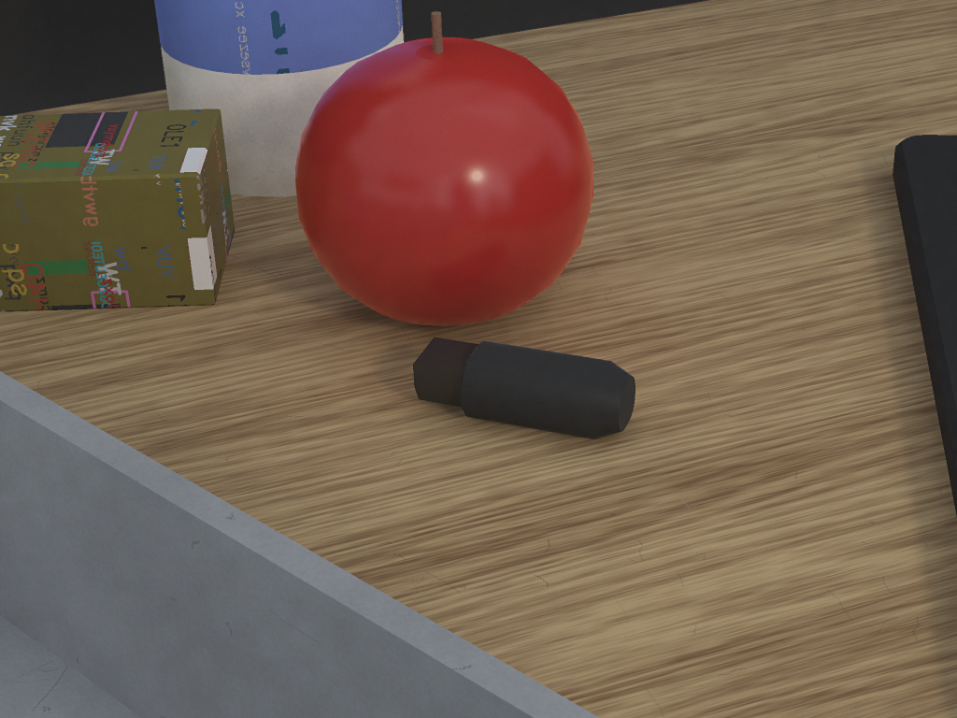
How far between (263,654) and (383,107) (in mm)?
177

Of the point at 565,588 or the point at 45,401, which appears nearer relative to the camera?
the point at 45,401

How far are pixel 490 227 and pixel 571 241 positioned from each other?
2.9 centimetres

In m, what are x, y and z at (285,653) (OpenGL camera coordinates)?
(-0.032, -0.048, -0.289)

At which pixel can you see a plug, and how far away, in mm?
(527, 387), 416 mm

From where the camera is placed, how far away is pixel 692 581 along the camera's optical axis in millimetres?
373

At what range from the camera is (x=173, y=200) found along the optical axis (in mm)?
468

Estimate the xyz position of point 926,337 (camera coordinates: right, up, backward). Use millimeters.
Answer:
(113, 6, -446)

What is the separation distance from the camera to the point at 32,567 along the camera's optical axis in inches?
13.60

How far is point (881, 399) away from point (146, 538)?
0.660ft

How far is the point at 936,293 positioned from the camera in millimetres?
452

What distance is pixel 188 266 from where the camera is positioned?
478mm

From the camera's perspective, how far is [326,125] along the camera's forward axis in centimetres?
44.0

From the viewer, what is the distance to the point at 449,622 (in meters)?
0.36

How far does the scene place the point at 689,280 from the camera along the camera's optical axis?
48.8 cm

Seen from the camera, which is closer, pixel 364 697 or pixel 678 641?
pixel 364 697

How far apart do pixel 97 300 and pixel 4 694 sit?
6.34 inches

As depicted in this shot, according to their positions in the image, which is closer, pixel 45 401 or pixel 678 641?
pixel 45 401
